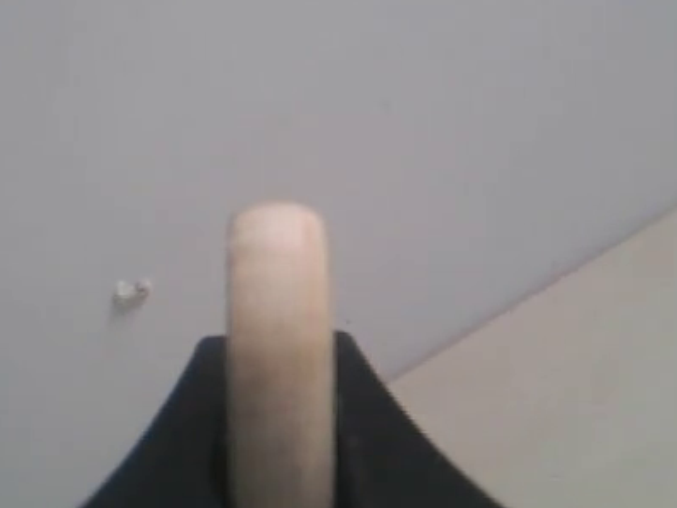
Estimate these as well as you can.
Roughly how far is the spot at pixel (263, 343) from the spot at pixel (307, 454) in the actual scene in mm? Answer in JSON.
=> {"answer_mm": 11}
What's nearer the camera in this picture, the spot at pixel (589, 65) or the spot at pixel (263, 343)? Answer in JSON.
=> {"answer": "spot at pixel (263, 343)"}
Please verify whether the lens is less than 67 millimetres from the spot at pixel (260, 484). Answer in JSON.
=> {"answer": false}
Judging from the image, how far is the spot at pixel (249, 432) from the spot at pixel (509, 394) in mm? Answer in JSON.
=> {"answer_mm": 329}
How far away from the viewer does the spot at pixel (249, 432) sit in mm? Answer in JSON.
=> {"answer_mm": 85}
What distance separates the spot at pixel (462, 292) from the camera in mm? Answer in JSON.
=> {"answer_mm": 447}
Camera-to-spot at pixel (307, 454) range in mm? Answer in JSON.
=> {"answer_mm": 85}
